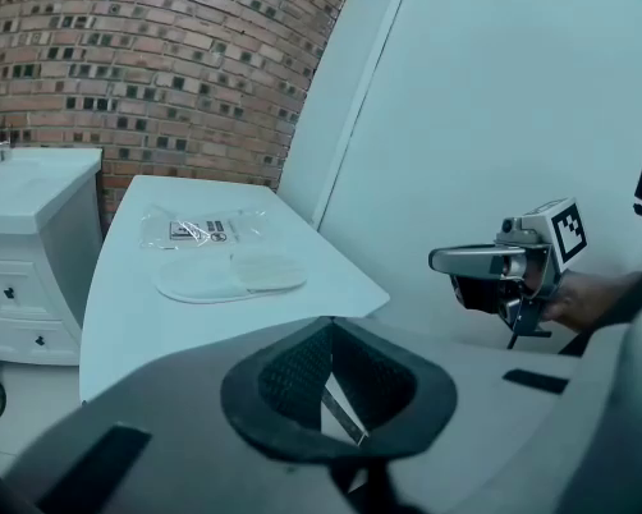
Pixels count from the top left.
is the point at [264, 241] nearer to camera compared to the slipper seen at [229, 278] no
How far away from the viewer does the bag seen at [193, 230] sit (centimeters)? 45.0 centimeters
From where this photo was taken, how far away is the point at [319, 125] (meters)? 0.717 meters
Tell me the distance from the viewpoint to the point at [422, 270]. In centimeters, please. 48.6 centimeters
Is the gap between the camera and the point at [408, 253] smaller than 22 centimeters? no
